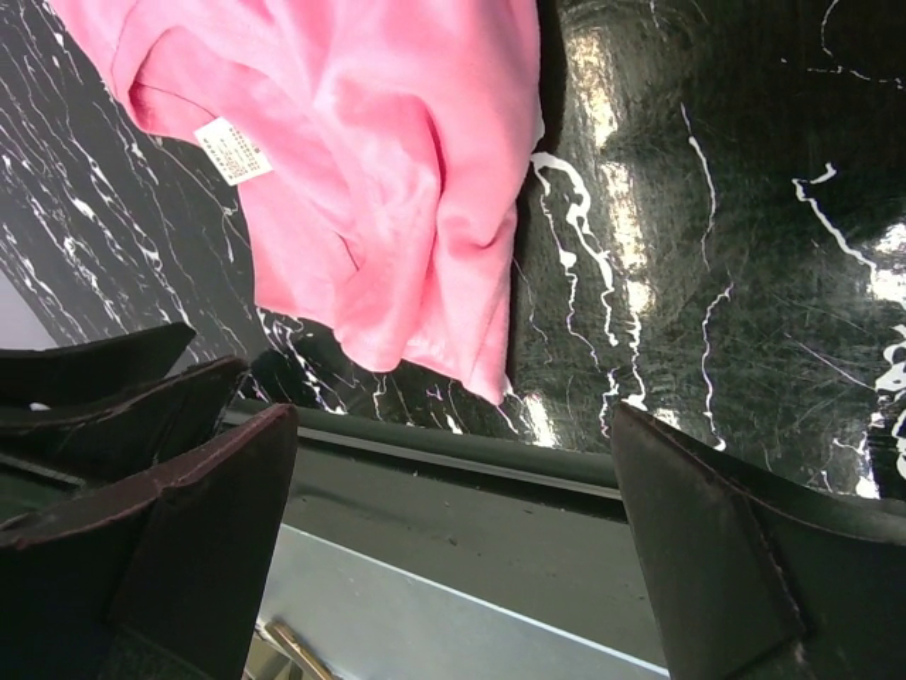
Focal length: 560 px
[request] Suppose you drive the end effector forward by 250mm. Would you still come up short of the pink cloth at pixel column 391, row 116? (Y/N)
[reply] N.
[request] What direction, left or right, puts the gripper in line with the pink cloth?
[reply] left
